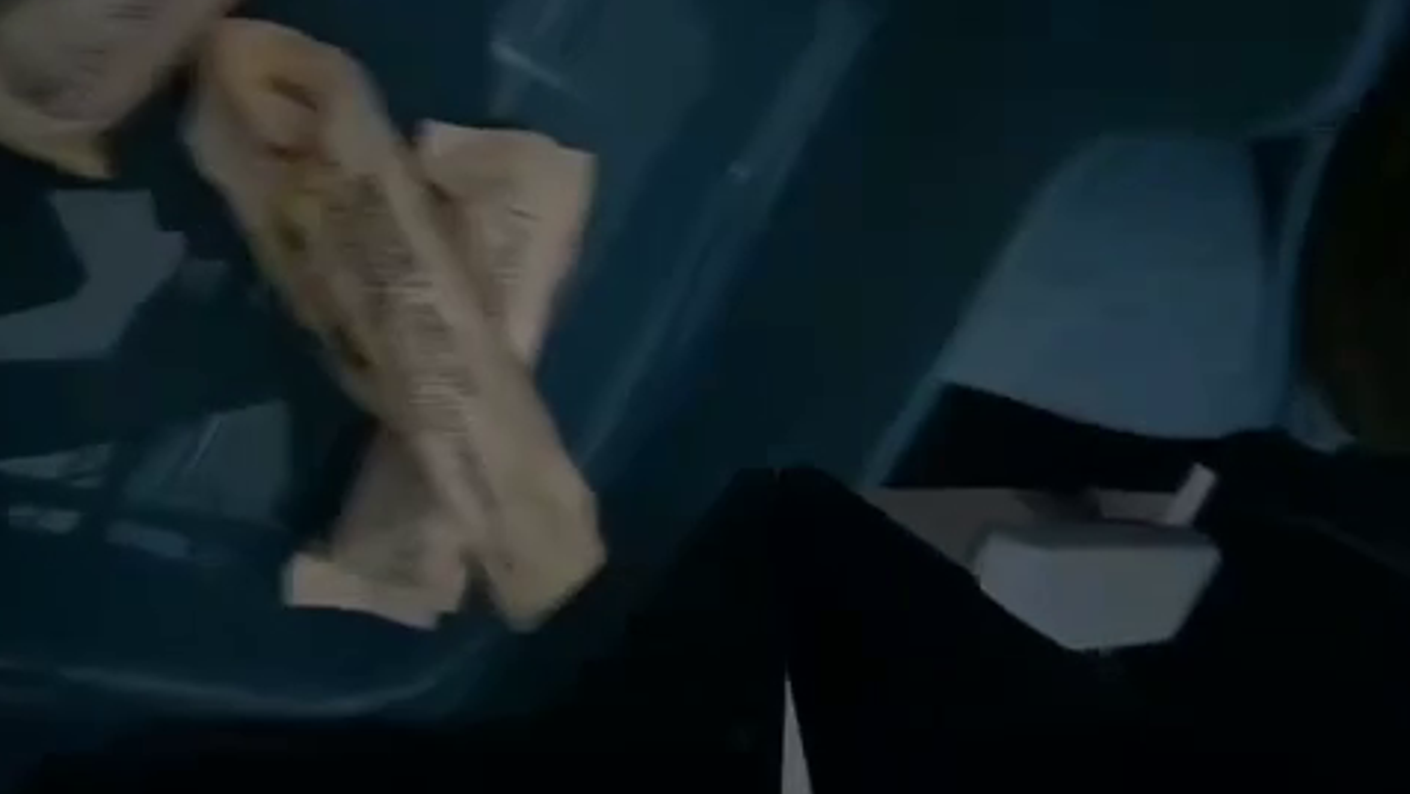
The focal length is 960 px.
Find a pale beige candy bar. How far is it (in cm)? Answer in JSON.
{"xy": [457, 401], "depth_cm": 14.0}
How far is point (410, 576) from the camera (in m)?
0.159
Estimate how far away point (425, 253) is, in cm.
13.2
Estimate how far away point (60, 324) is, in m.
0.129
